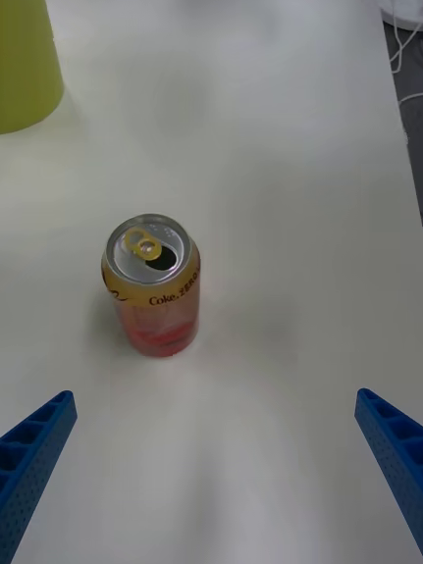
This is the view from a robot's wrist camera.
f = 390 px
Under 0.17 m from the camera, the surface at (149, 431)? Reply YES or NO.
NO.
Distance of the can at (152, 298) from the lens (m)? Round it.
0.24
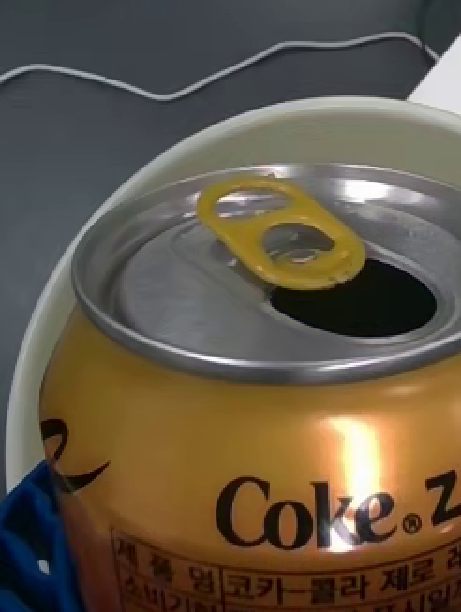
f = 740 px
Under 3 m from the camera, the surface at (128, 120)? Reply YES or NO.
YES.
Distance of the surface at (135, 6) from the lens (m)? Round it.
1.35
